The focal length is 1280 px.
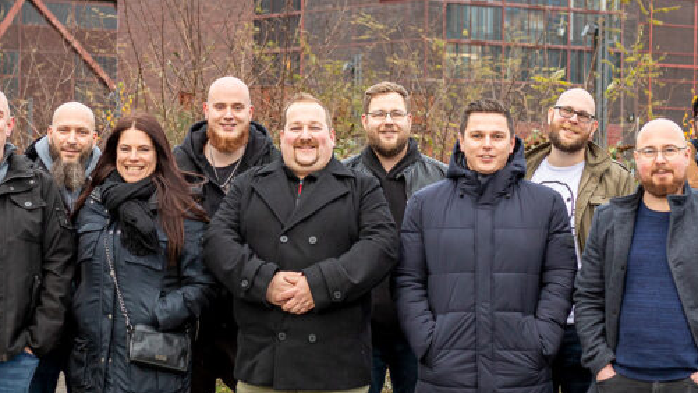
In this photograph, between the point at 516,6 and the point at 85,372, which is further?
the point at 516,6

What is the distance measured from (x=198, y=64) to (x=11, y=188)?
557 cm

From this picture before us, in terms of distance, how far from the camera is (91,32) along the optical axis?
15161 mm

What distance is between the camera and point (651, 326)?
17.2 feet

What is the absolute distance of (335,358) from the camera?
5385mm

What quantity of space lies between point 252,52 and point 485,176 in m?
5.94

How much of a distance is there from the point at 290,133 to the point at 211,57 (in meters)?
5.83

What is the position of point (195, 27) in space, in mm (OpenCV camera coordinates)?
(-1309, -1444, 10960)

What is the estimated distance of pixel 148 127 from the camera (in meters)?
5.65

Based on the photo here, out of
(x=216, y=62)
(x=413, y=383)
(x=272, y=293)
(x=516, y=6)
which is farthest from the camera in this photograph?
(x=516, y=6)

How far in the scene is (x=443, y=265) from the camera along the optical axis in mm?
5561

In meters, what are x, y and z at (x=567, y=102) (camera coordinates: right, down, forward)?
(1.03, -0.44, 6.16)

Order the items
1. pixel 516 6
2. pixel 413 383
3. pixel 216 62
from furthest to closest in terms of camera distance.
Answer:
pixel 516 6, pixel 216 62, pixel 413 383

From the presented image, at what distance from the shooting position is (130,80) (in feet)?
37.8

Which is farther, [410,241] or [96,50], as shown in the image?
[96,50]

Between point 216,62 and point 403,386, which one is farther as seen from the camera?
point 216,62

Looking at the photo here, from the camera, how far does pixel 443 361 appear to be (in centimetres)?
548

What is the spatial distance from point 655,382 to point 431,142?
22.5 feet

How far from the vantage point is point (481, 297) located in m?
5.48

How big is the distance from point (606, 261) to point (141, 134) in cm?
207

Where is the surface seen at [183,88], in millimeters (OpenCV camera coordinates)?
(-1416, -921, 10935)

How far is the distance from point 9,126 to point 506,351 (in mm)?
2393

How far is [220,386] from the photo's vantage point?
35.5ft
